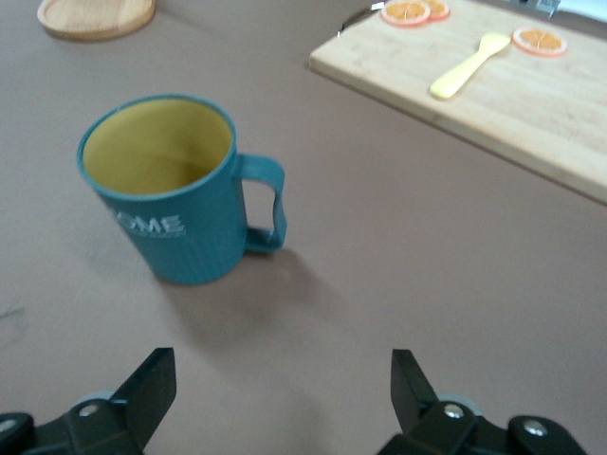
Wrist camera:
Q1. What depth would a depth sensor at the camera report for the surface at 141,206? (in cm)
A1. 17.7 cm.

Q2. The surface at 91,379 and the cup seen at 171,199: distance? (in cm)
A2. 12.7 cm.

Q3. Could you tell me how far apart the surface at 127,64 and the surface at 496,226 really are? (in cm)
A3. 41.3 cm.

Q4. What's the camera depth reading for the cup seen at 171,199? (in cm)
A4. 17.7 cm.

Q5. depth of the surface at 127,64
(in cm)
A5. 40.9 cm.

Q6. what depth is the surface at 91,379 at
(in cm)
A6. 21.6 cm.

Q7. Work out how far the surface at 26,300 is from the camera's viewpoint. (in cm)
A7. 24.5 cm.

